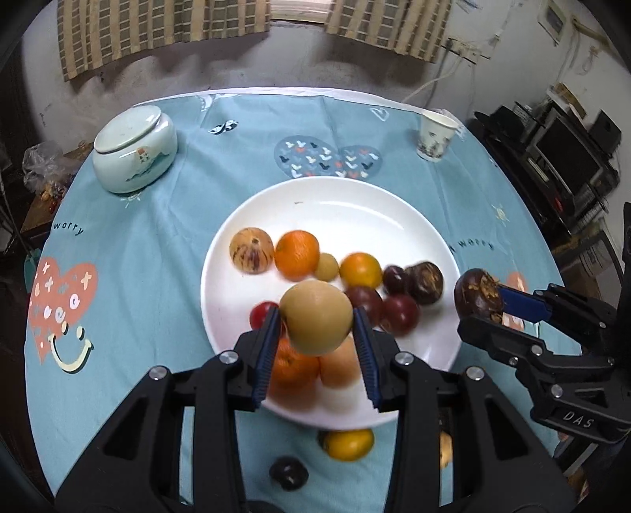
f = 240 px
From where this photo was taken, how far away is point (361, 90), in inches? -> 34.7 in
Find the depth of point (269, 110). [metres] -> 0.390 m
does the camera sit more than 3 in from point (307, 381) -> yep
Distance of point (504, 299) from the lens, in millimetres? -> 124 mm
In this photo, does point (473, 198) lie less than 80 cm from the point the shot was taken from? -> yep
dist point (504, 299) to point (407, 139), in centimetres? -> 38.1 cm
